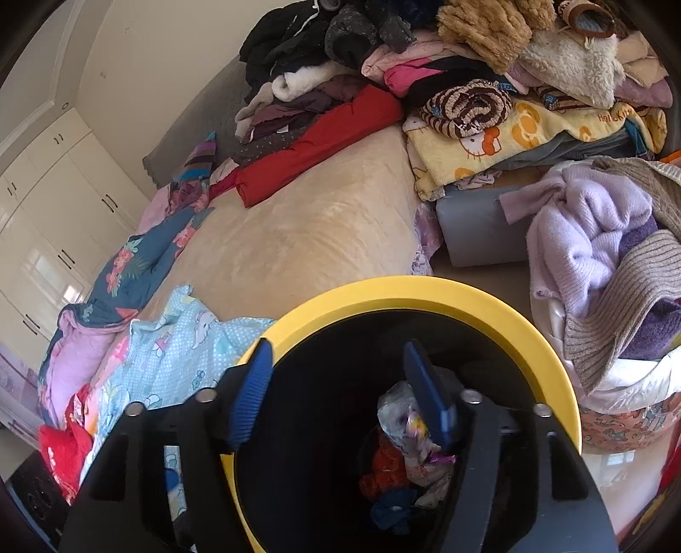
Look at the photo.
Estimate the real-world distance between the surface at column 126, row 177 and the beige blanket at pixel column 307, row 230. Report lengths in inches. Answer: Roughly 123.9 in.
Guess how far the beige blanket at pixel column 307, row 230 is from the lens. Report lengths in inches. Answer: Roughly 16.1 in.
Distance between the surface at column 397, row 374 and the red scrap at pixel column 383, row 464 please
Report lengths in inches. Answer: Roughly 6.1 in.
is the red scrap at pixel column 383, row 464 behind the surface at column 410, row 297 depth-wise
Answer yes or no. Answer: Yes.
distance the surface at column 364, row 471 and the surface at column 342, row 353
Report lengths in inches. Answer: Roughly 8.5 in.
Under 4.9 in from the camera, the surface at column 342, row 353? Answer yes or no. Answer: No.
How far back from the lens is the surface at column 397, row 374? Report lengths in inches. Answer: Roughly 10.4 in.
